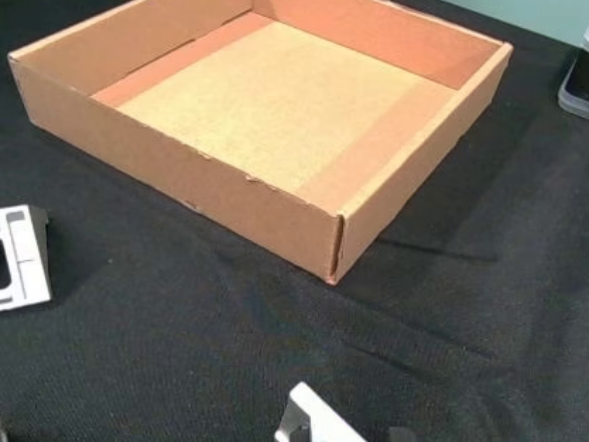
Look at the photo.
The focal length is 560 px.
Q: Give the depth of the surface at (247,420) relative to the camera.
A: ~19.7 centimeters
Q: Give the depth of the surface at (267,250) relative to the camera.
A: ~25.7 centimeters
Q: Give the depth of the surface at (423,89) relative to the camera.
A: ~37.0 centimeters
